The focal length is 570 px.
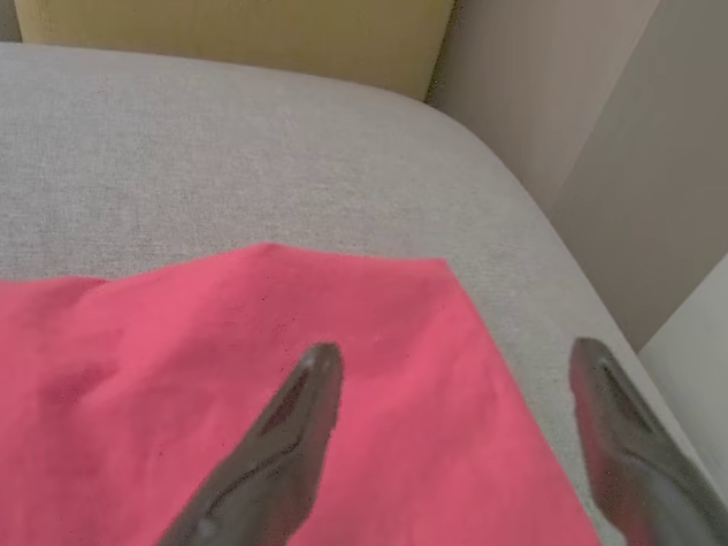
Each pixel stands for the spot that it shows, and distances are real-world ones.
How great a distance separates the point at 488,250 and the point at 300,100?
0.483 ft

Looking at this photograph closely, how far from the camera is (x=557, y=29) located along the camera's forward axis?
389 millimetres

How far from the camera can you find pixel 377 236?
259mm

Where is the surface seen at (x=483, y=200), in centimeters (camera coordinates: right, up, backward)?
(6.7, 4.1, -31.5)

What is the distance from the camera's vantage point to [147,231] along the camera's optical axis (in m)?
0.223

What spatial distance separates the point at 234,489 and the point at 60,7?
424mm

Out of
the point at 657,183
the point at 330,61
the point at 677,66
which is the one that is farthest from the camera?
the point at 330,61

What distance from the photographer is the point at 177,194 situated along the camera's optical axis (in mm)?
245

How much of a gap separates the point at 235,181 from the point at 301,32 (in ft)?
0.669

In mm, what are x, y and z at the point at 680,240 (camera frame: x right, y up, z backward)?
(259, 28, -435)

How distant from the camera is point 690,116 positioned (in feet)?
1.123

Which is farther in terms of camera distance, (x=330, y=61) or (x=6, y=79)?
(x=330, y=61)

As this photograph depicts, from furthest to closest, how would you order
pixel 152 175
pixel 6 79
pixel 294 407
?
pixel 6 79 > pixel 152 175 > pixel 294 407

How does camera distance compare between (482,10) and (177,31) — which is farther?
(482,10)

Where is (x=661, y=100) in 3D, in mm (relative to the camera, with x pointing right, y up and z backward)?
(182, 107, -331)

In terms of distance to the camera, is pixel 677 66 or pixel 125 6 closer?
pixel 677 66

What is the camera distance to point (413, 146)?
340 millimetres

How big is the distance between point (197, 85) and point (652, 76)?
25.7 cm

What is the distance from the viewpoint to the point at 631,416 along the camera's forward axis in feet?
0.260

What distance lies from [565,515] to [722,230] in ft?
1.305

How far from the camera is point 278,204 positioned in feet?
0.845

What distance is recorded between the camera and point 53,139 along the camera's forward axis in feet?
0.835

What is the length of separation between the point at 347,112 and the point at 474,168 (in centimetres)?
8.3
